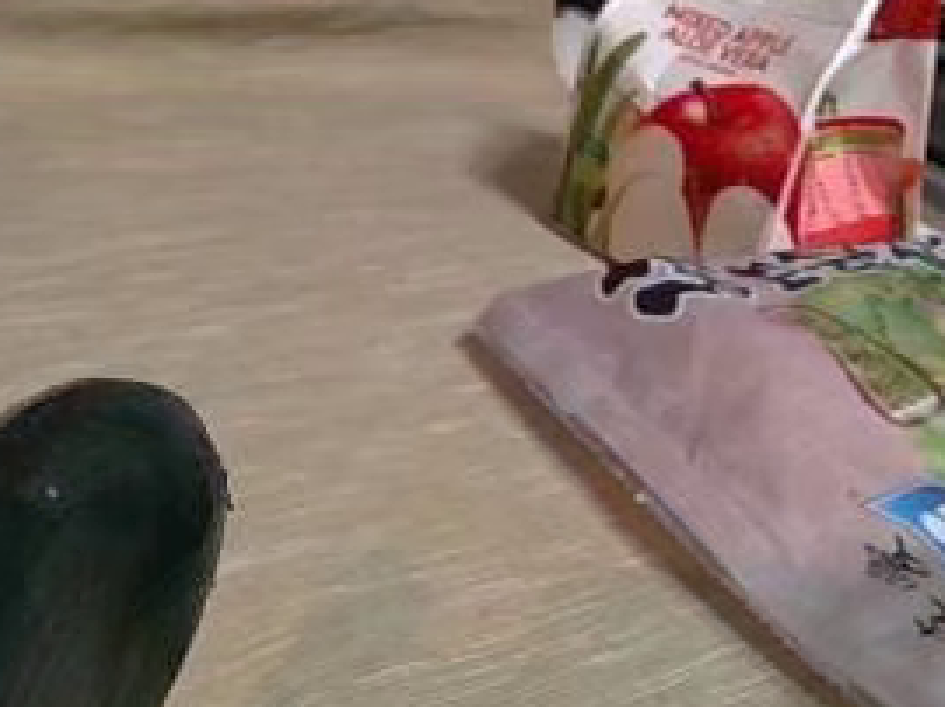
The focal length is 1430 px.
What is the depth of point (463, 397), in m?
0.253
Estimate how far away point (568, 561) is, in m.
0.212
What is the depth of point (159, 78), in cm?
38.9
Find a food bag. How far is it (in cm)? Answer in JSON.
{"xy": [757, 64], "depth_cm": 31.1}
